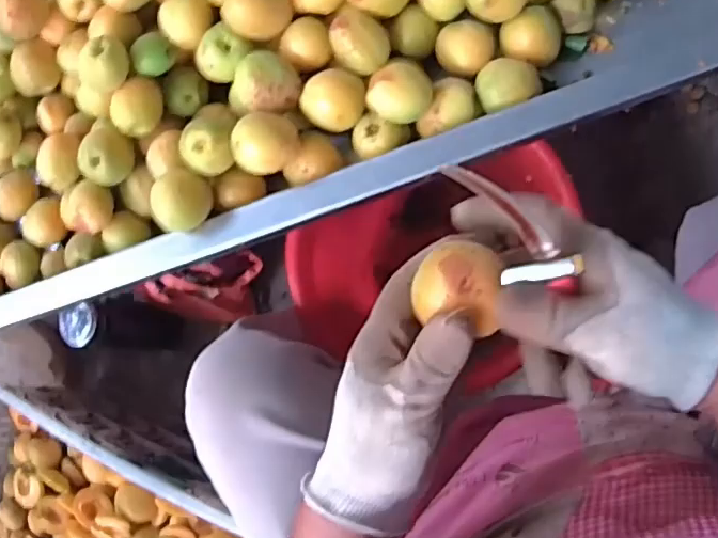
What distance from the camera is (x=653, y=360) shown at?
0.922ft

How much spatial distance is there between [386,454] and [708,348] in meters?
0.16

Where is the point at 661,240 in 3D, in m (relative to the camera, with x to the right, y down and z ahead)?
(0.393, -0.028, 0.792)

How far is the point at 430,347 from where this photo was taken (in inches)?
11.71

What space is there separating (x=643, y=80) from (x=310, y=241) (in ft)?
1.30

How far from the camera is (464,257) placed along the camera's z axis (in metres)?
0.30

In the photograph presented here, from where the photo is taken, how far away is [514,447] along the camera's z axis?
460 millimetres

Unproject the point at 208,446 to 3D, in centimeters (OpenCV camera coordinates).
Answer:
(-11.1, 13.4, 47.0)

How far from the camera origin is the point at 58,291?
532 mm

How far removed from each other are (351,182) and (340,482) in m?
0.23

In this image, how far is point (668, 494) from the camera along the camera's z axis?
0.34 m

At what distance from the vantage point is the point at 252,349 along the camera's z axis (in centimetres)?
48.5

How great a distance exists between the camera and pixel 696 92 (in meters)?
0.80

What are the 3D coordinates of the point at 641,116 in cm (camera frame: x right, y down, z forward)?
(37.4, -19.1, 79.3)

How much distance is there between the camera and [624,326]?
0.28 metres

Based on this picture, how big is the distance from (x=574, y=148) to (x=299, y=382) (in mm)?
521
